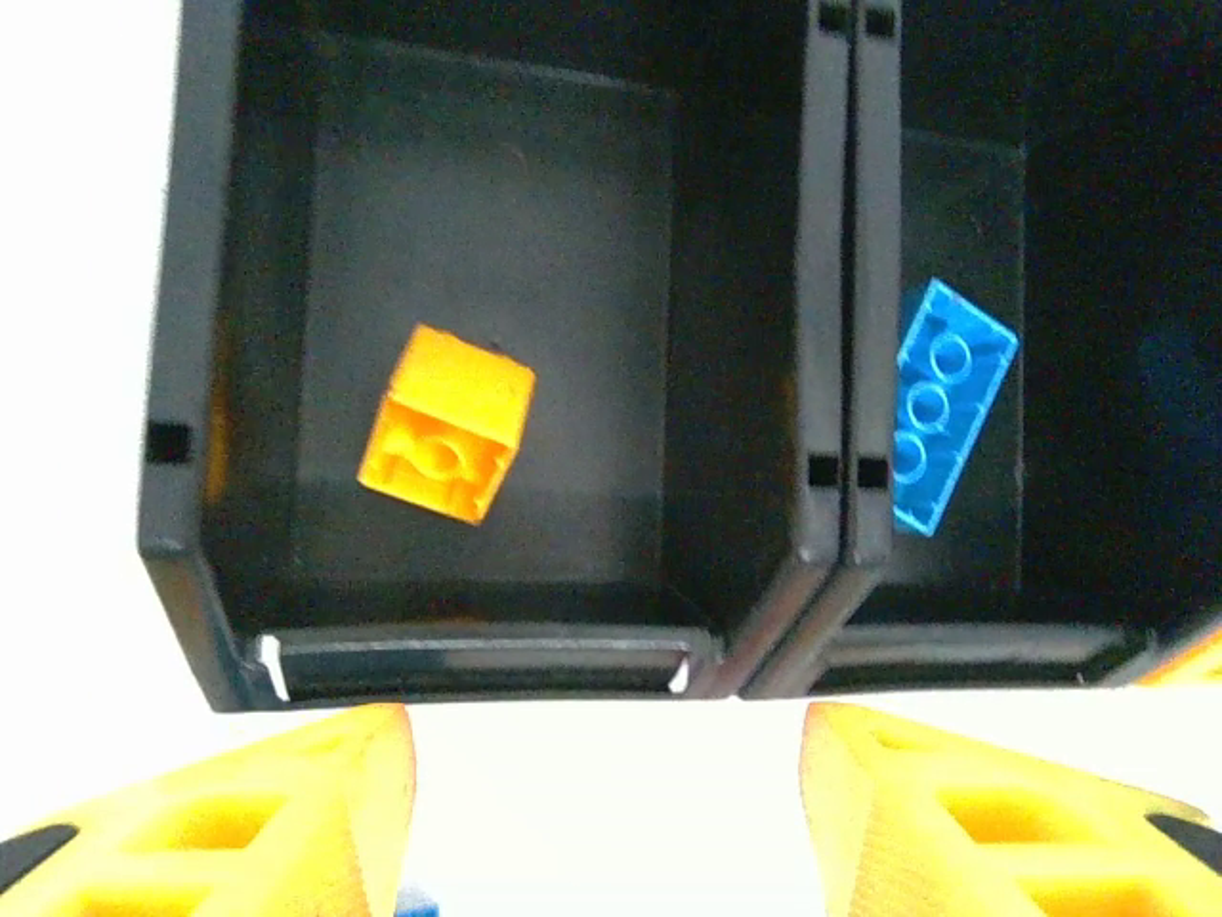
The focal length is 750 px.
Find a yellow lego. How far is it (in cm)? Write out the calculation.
Location: (451, 419)
Endpoints: (421, 505), (478, 348)
Size in pixels = √((478 − 421)² + (505 − 348)²) = 167 px
Real size ≈ 4.1 cm
Depth = focal length × real size ÷ size in pixels = 750 × 4.1 ÷ 167 = 18.4 cm
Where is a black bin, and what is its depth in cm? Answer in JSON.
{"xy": [604, 191], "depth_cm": 21.2}
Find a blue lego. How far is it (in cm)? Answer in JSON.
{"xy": [957, 352], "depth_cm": 21.2}
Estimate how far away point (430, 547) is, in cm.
19.8
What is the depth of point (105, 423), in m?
0.183
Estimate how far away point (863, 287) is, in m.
0.143
